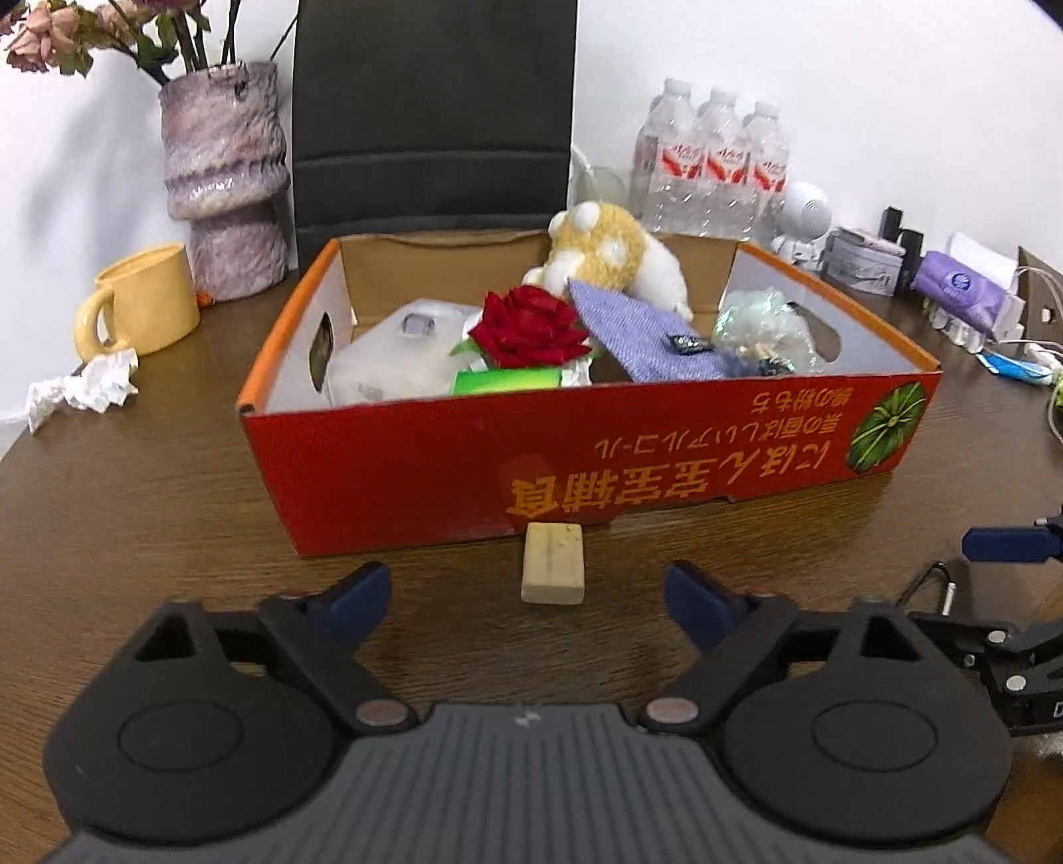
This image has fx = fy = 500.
Q: Please work out how wide the small pale yellow block is. Use a full sentence.
A: Side to side, the width of the small pale yellow block is about 2.2 centimetres.
Q: What's nearer the camera in this picture, the tissue at [108, 385] or the small pale yellow block? Use a full sentence.
A: The tissue at [108, 385] and the small pale yellow block differ in depth, and the closer of them is the small pale yellow block.
Q: The small pale yellow block at [551, 550] and the box at [385, 475]: distance? Use a full sentence.
A: The 3D distance between the small pale yellow block at [551, 550] and the box at [385, 475] comes to 6.6 centimetres.
